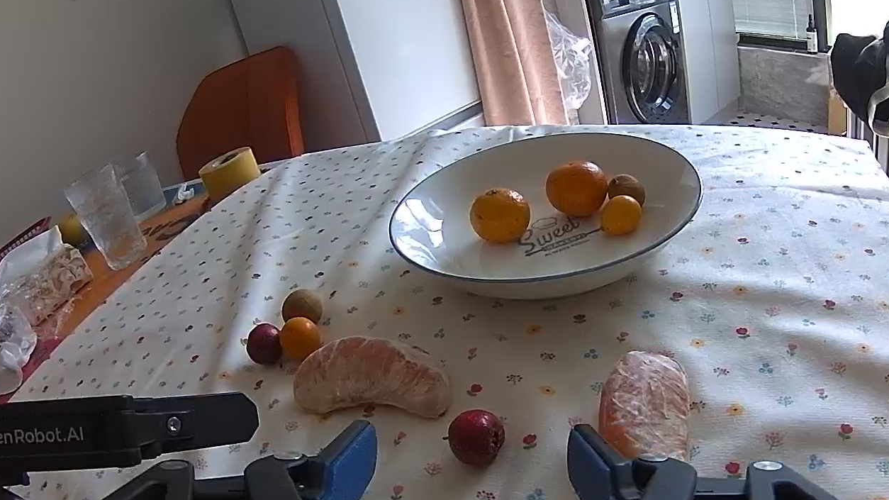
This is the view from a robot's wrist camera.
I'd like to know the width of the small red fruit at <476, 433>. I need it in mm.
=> 24 millimetres
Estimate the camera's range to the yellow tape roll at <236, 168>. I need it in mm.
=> 636 millimetres
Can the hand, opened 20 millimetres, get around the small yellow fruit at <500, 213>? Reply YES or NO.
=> NO
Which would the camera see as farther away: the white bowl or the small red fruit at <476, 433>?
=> the white bowl
